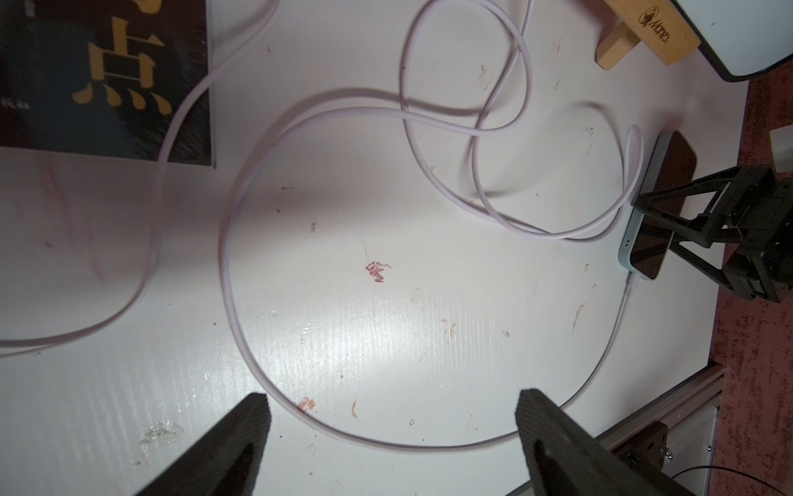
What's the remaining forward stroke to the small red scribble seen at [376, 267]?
9.7 cm
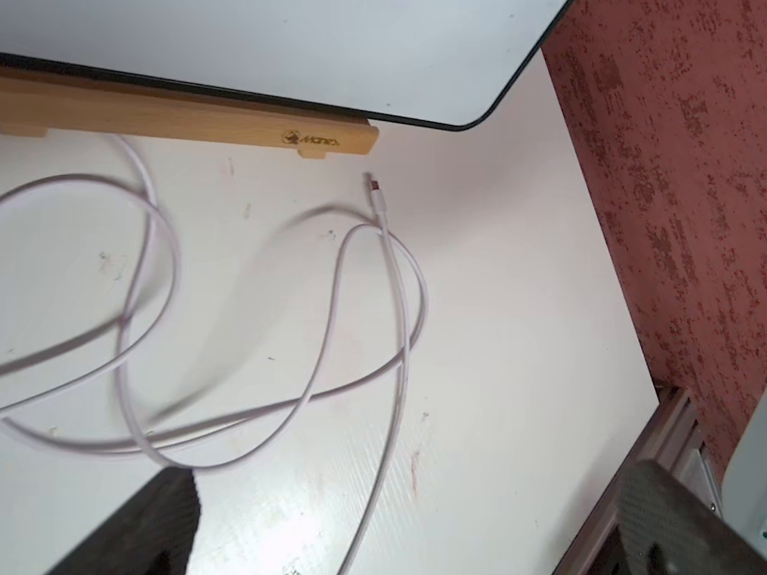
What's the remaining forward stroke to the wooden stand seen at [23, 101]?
12.5 cm
